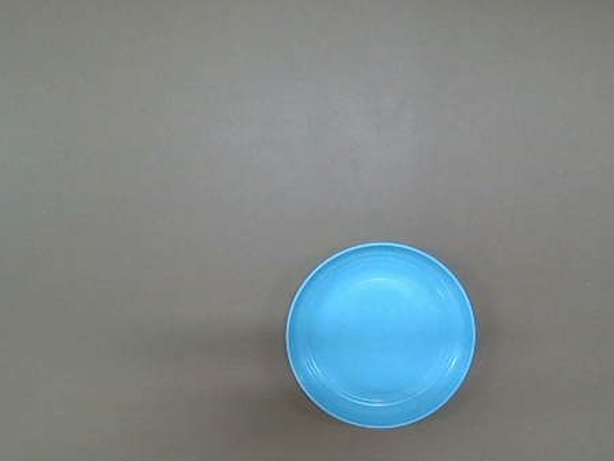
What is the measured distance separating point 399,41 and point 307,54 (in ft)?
0.314

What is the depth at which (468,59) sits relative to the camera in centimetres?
55.6

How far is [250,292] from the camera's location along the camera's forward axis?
0.576 meters

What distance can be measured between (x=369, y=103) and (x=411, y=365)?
11.06 inches

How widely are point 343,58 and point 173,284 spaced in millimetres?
298

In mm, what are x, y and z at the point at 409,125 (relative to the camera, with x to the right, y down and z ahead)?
(108, -109, 562)

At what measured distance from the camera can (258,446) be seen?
579 mm

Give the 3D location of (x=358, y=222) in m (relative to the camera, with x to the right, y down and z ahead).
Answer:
(0.056, -0.007, 0.567)

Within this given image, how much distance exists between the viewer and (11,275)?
1.936 feet

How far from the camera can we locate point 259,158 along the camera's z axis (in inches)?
22.50

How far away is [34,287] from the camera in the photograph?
58.9 cm

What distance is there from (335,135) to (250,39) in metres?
0.131

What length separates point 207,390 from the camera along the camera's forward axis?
58.1cm

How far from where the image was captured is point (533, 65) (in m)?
0.553

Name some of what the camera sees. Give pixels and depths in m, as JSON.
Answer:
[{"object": "blue plate", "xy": [380, 334], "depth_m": 0.560}]

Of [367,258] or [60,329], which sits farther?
[60,329]
